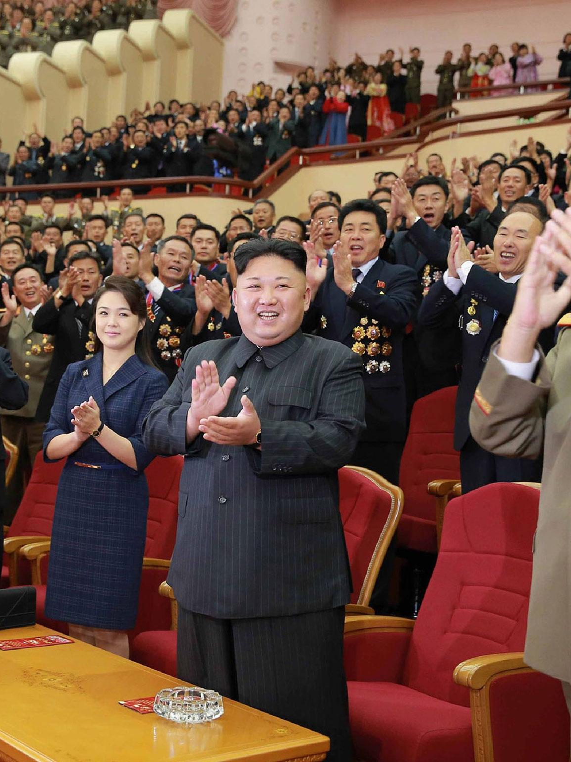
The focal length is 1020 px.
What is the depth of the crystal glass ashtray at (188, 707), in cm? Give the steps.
Endpoints: (152, 705), (223, 705)
Physical span ≈ 12.3 cm
Apparent span = 223 - 152 = 71 px
Depth = focal length * physical span / apparent span = 1020 * 12.3 / 71 = 176.7 cm
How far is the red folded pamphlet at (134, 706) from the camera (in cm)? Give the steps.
Endpoints: (118, 704), (154, 699)
Physical span ≈ 6.4 cm
Apparent span = sqrt((154 - 118)^2 + (704 - 699)^2) = 36 px
Depth = focal length * physical span / apparent span = 1020 * 6.4 / 36 = 181.3 cm
